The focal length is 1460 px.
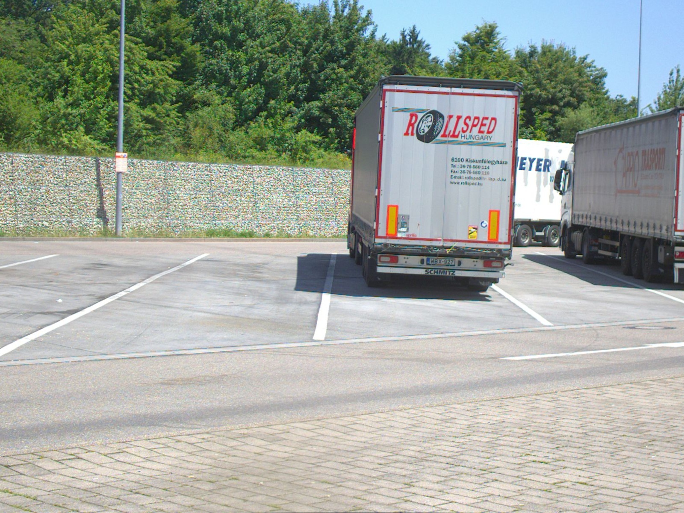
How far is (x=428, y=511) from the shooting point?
720cm

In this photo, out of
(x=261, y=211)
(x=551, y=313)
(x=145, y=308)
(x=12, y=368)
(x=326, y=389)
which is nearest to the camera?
(x=326, y=389)

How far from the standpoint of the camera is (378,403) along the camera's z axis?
12.1 meters

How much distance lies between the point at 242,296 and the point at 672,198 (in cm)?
1229

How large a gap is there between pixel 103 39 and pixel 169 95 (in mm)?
3074

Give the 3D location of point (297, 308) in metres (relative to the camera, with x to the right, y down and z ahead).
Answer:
(-0.72, 0.82, 23.58)

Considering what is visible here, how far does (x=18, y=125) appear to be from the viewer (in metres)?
48.6

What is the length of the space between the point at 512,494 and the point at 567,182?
4041 cm

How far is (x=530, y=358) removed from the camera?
54.2 feet

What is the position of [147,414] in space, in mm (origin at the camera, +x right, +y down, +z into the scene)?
(-1500, 1209, 11311)

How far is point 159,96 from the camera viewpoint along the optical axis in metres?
53.1

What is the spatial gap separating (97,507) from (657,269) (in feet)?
96.6

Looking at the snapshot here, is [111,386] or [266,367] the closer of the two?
[111,386]

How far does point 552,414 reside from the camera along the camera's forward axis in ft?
35.1

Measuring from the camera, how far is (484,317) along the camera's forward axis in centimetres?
2335

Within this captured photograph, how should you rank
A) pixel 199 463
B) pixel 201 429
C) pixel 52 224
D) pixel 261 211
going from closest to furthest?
pixel 199 463 < pixel 201 429 < pixel 52 224 < pixel 261 211

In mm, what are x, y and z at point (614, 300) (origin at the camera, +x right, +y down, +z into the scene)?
(5221, 840, 28064)

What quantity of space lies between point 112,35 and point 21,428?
144 feet

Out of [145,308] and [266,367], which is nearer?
[266,367]

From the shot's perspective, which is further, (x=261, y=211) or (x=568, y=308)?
(x=261, y=211)

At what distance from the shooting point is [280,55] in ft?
190

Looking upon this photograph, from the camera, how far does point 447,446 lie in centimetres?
911

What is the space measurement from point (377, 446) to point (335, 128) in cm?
5092
